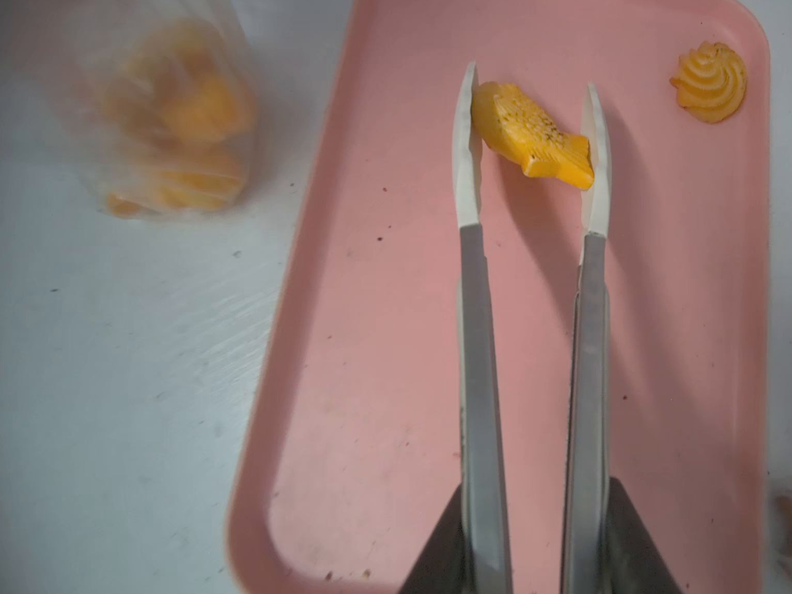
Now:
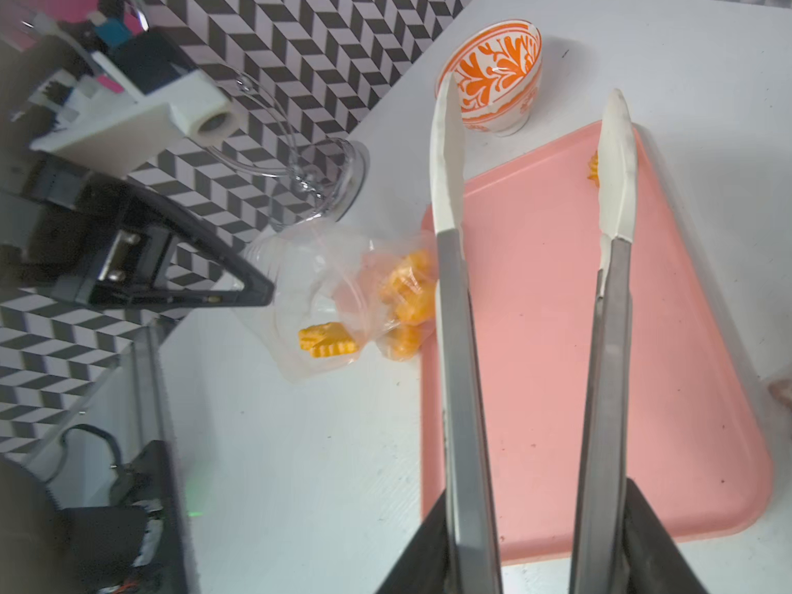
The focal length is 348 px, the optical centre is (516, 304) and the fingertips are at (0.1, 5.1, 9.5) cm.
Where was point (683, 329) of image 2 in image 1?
[714, 378]
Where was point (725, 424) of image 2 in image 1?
[715, 517]
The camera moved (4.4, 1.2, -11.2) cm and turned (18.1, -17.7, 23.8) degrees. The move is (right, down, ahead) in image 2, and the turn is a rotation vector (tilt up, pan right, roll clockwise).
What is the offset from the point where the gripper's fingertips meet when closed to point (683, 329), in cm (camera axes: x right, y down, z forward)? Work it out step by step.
Match in image 1: (714, 378)
Lens distortion: small
Without the rotation = (714, 378) rotated by (-18.1, 17.7, -23.8) degrees = (974, 389)
Disparity in x = 974 - 683 = 291 px
Pixels from centre = 974 - 516 = 458 px
Depth = (focal length * move right - pixels from centre * move ahead) / disparity = (348 * 4.4 - 458 * (-11.2)) / 291 = (1531.2 - (-5129.6)) / 291 = 6660.8 / 291 = 22.9 cm
Right of the camera = (x - centre x) * depth / focal length = (683 - 516) * 22.9 / 348 = 11.0 cm
Down from the camera = (y - centre y) * depth / focal length = (329 - 304) * 22.9 / 348 = 1.6 cm
Offset = (right, down, depth) - fingertips = (11.0, 1.6, 22.9) - (0.1, 5.1, 9.5) = (10.9, -3.5, 13.4) cm
Would the fingertips close on that exact spot? no
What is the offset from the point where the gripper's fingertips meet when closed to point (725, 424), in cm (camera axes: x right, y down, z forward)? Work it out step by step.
Match in image 1: (715, 517)
Lens distortion: small
Without the rotation = (715, 517) rotated by (-18.1, 17.7, -23.8) degrees = (1181, 627)
Disparity in x = 1181 - 725 = 456 px
Pixels from centre = 1181 - 516 = 665 px
Depth = (focal length * move right - pixels from centre * move ahead) / disparity = (348 * 4.4 - 665 * (-11.2)) / 456 = (1531.2 - (-7448)) / 456 = 8979.2 / 456 = 19.7 cm
Right of the camera ~ 11.8 cm
Down from the camera ~ 6.3 cm
Offset = (right, down, depth) - fingertips = (11.8, 6.3, 19.7) - (0.1, 5.1, 9.5) = (11.7, 1.2, 10.2) cm
Would the fingertips close on that exact spot? no
